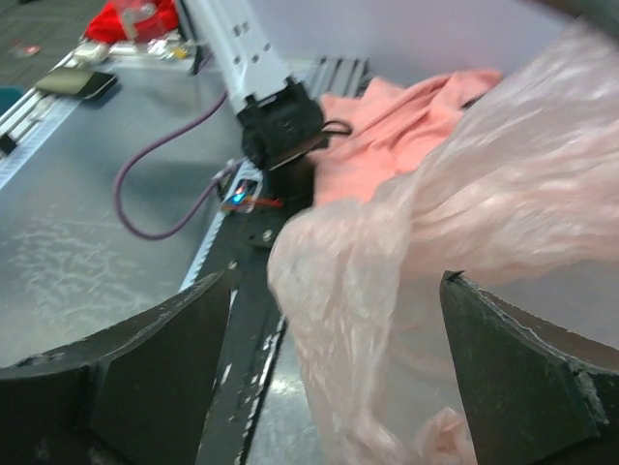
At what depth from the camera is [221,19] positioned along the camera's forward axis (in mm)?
406

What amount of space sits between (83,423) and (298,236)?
129 millimetres

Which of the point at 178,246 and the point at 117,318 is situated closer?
the point at 117,318

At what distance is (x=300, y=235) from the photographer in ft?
0.619

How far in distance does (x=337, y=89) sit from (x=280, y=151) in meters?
0.287

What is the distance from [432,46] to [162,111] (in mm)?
454

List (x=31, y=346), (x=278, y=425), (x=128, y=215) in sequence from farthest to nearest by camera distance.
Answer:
(x=128, y=215) → (x=31, y=346) → (x=278, y=425)

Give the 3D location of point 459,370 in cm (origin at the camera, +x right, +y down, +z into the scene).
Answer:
(4.5, 4.2, 12.3)

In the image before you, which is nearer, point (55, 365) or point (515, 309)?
point (55, 365)

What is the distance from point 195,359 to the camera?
0.115m

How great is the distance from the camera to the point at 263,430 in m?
0.381

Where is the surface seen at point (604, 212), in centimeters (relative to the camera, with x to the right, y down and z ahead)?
(9.4, -0.6, 12.6)

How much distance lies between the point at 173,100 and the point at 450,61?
46.6 centimetres

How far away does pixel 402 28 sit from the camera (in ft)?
2.161

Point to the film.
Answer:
(366, 310)

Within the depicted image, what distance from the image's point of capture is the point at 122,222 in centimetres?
54.0

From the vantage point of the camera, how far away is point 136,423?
8.3 centimetres

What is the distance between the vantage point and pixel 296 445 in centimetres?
37.0
